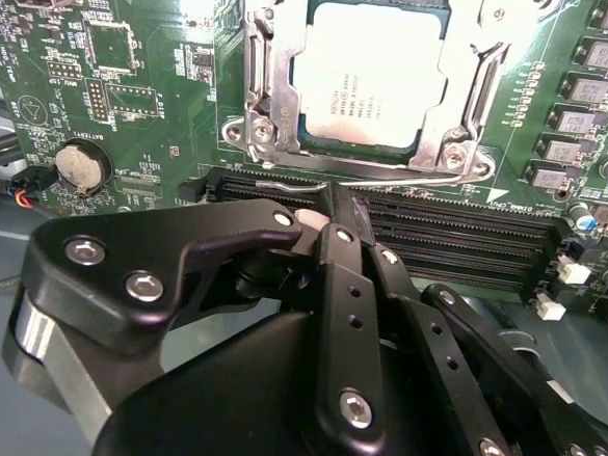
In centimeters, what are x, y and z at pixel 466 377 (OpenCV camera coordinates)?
(3.3, 3.1, 8.3)

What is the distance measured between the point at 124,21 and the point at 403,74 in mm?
99

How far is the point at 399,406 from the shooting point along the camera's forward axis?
0.251ft

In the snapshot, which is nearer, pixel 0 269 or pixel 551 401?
pixel 551 401

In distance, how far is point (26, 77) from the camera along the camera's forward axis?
163mm

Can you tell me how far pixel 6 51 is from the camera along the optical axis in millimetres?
158

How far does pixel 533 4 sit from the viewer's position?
0.12 meters

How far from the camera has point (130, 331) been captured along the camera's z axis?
0.07 metres

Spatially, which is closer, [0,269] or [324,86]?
[324,86]

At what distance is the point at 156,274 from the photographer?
0.07m

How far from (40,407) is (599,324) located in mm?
226

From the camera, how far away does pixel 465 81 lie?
0.434 feet

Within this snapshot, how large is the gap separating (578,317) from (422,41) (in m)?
0.15

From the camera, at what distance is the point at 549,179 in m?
0.14

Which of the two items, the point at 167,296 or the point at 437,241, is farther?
the point at 437,241

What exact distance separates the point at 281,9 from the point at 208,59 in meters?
0.03

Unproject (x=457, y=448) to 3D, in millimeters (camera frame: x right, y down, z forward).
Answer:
(25, 36, 66)

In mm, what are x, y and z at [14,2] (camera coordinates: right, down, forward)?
(-103, -80, 148)

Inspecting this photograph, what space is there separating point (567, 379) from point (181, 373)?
0.519ft

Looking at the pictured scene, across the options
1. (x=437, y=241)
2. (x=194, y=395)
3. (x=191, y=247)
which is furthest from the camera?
(x=437, y=241)

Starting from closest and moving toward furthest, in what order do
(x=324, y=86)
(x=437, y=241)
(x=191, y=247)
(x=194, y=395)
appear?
1. (x=194, y=395)
2. (x=191, y=247)
3. (x=324, y=86)
4. (x=437, y=241)

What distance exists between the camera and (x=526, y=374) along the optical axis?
9.6 cm

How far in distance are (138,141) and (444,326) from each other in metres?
0.14
